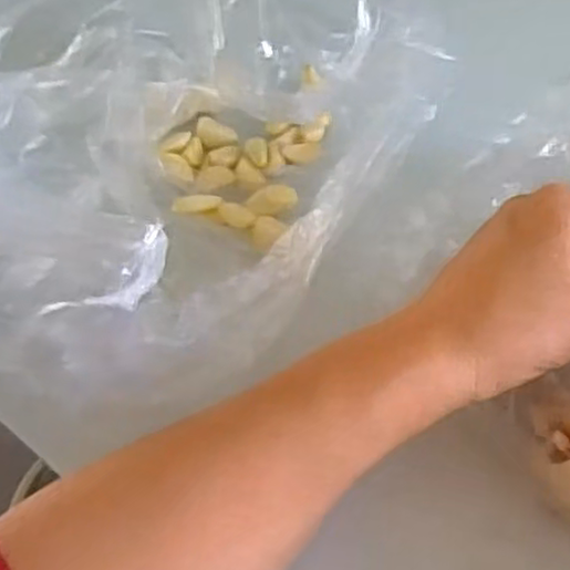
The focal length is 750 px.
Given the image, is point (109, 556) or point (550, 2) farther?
point (550, 2)

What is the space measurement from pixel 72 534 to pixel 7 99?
0.244m

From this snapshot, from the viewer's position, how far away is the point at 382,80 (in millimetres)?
326

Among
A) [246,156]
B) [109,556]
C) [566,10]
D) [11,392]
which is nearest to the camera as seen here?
[109,556]

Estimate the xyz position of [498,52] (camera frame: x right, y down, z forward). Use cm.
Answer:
(18.9, -20.4, 67.0)

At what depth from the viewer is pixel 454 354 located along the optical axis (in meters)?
0.250

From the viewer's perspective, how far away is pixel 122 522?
249 mm

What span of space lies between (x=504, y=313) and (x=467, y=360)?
2.0 cm

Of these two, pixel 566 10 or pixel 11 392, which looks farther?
pixel 566 10

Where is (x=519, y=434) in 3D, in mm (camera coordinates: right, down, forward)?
(97, 62, 301)

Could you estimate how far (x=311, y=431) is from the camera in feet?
0.819

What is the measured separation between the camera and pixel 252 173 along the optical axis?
1.348 ft

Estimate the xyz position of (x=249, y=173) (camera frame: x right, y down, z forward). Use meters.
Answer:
(-0.019, -0.059, 0.411)

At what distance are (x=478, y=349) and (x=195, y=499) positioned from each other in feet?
0.353

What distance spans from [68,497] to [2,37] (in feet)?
0.855

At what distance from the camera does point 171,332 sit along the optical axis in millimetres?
296

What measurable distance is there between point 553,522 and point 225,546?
0.133m

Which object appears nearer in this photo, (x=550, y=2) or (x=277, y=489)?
(x=277, y=489)

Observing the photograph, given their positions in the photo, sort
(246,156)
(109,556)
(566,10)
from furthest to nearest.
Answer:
1. (566,10)
2. (246,156)
3. (109,556)

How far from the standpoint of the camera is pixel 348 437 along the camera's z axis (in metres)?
0.249

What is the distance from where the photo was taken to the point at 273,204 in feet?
1.287

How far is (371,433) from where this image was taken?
25.0 cm

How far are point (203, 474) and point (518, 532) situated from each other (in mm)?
129
